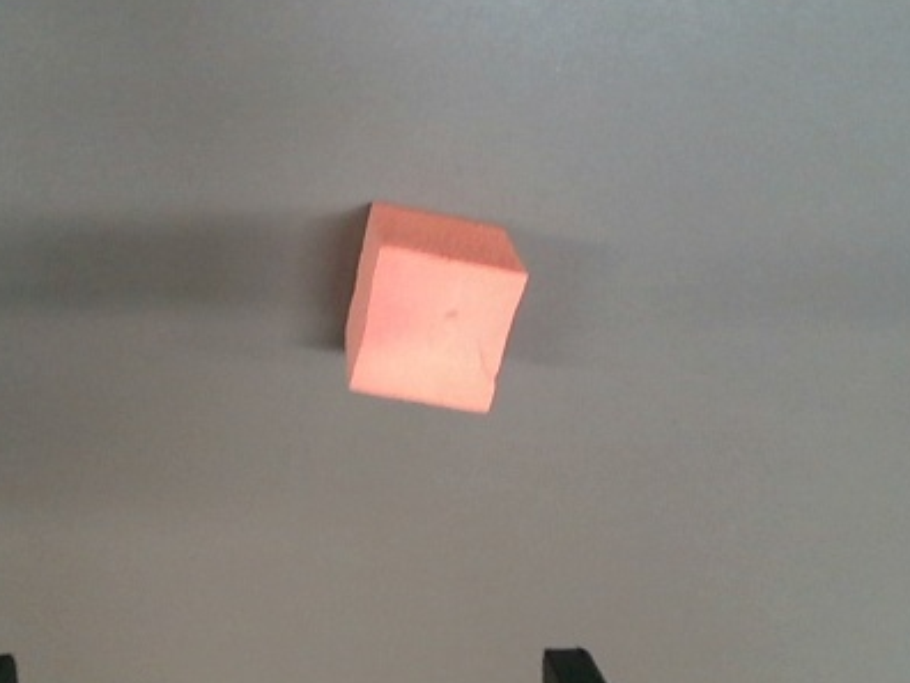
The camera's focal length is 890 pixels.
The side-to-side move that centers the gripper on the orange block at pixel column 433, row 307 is 5 cm right.
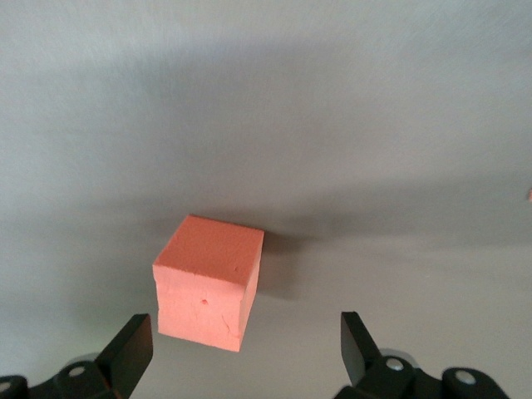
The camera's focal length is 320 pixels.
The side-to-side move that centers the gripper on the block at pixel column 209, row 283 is 2 cm left.
